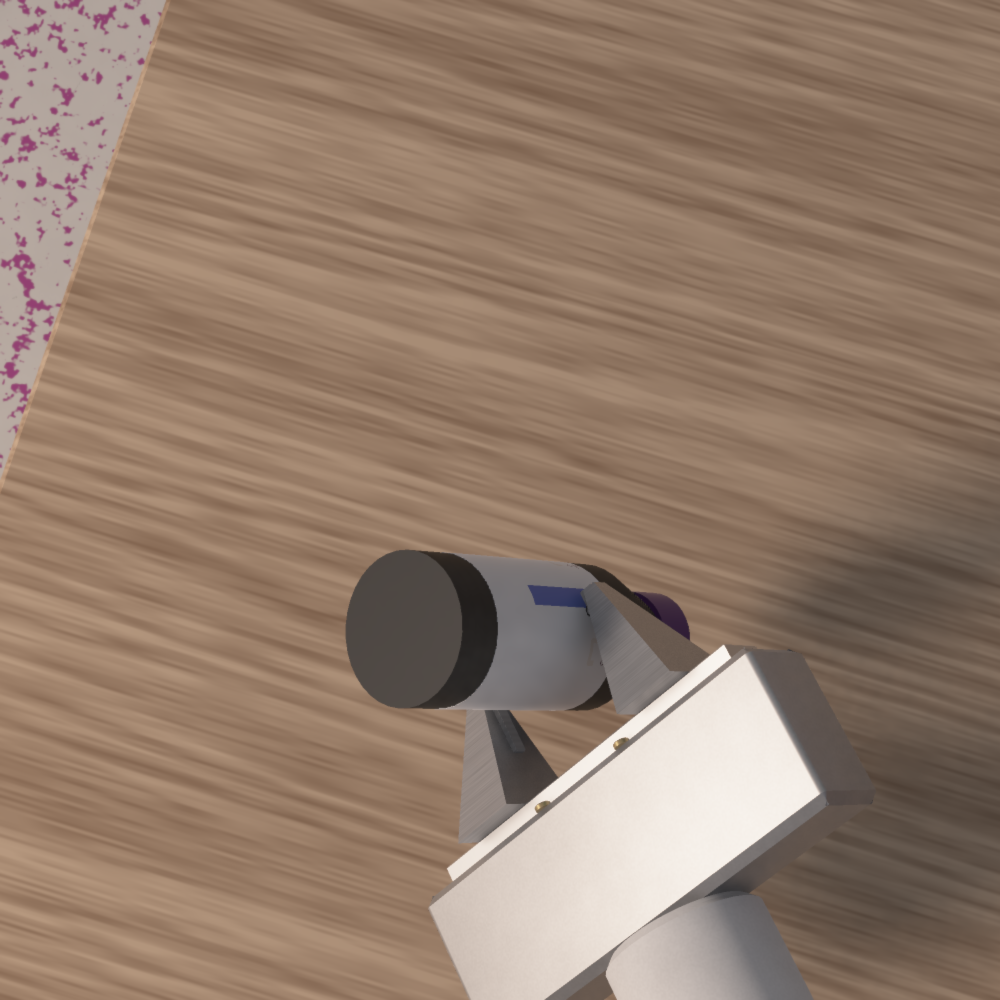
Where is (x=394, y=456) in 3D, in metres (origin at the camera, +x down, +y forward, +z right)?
(-0.014, 0.859, -0.035)

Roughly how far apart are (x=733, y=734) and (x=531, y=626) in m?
0.07

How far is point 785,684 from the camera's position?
702 millimetres

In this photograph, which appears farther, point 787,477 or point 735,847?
point 787,477

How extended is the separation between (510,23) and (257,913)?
31.2 cm

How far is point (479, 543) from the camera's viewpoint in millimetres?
854

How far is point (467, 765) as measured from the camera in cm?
76.7

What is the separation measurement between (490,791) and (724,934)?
91 millimetres

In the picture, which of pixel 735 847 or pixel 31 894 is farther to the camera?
pixel 31 894

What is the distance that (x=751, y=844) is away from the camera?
0.69 meters

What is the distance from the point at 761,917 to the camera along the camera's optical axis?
0.71 metres

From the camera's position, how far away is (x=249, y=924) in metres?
0.83

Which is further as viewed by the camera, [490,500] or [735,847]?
[490,500]

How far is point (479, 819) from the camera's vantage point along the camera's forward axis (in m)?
0.76

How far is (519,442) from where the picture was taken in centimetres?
86.0

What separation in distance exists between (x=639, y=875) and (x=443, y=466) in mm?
191

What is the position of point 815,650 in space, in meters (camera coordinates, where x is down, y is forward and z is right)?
(0.049, 0.849, 0.104)

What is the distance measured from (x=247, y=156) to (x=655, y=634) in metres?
0.25

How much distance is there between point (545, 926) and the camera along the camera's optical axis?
2.423 feet

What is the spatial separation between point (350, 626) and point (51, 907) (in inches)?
6.63

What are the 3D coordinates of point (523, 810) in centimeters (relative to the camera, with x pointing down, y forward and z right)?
(9.0, 75.4, 0.7)
